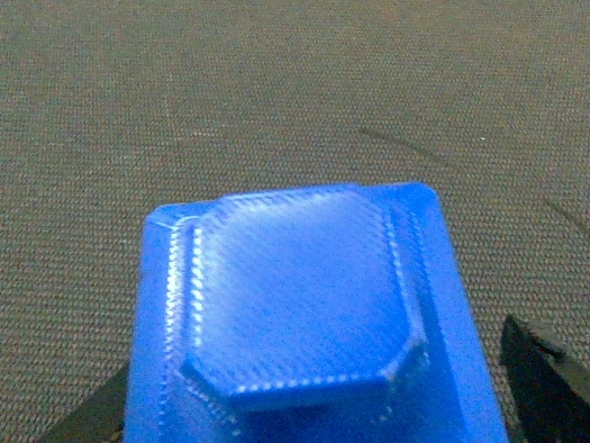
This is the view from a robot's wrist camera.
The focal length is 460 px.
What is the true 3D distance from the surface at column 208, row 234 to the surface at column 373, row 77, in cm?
Somewhere around 14.6cm.

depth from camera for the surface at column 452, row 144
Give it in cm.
The surface at column 452, row 144 sits about 16.7cm away.

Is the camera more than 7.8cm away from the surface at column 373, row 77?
Yes

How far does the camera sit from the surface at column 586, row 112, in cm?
Looks like 17.5cm.

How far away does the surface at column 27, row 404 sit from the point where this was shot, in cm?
Depth: 12.2cm.

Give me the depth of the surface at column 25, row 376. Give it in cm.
Depth: 12.6cm.

